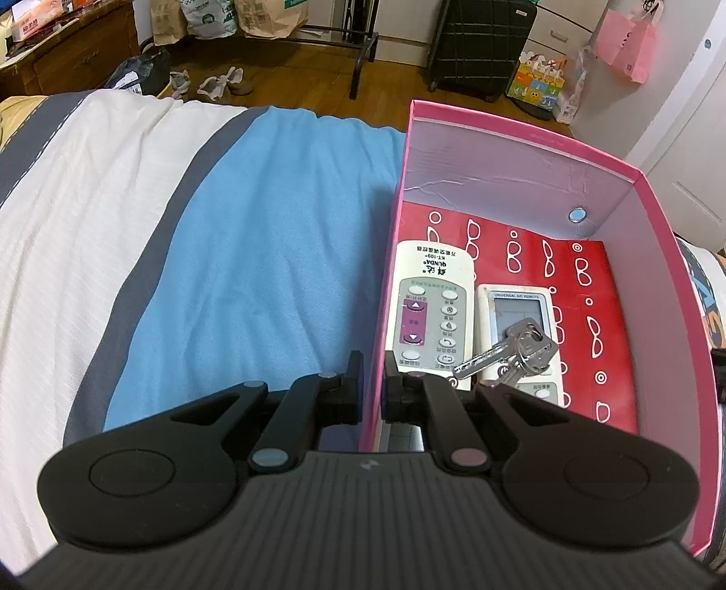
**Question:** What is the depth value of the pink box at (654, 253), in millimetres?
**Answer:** Maybe 187mm.

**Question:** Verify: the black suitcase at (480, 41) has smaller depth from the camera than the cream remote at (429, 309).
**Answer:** No.

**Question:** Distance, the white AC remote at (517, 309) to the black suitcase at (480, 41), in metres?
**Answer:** approx 1.300m

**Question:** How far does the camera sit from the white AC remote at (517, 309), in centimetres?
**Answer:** 19.2cm from the camera.

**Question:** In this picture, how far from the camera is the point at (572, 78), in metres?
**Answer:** Depth: 1.165m.

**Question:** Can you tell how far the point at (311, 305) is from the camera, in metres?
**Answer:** I'd estimate 0.229m.

